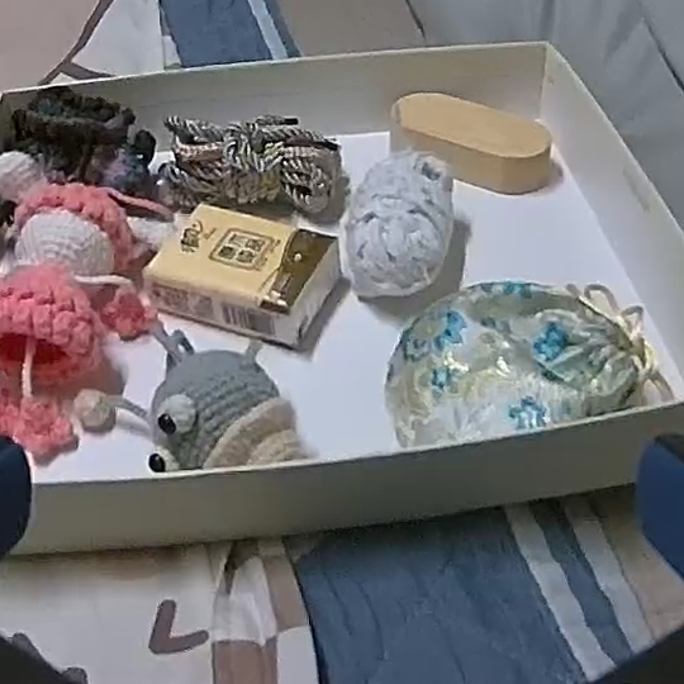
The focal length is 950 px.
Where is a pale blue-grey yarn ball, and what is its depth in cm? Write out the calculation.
Location: (402, 203)
Edge pixels: (343, 224), (454, 224)
Apparent size = 454 - 343 = 111 px
Physical size ~ 4.9 cm
Depth = focal length * physical size / apparent size = 950 * 4.9 / 111 = 41.9 cm
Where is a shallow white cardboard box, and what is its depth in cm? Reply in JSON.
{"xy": [599, 219], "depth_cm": 47.5}
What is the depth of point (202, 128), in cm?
47.3
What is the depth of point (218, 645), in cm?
28.9
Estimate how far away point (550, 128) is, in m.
0.54
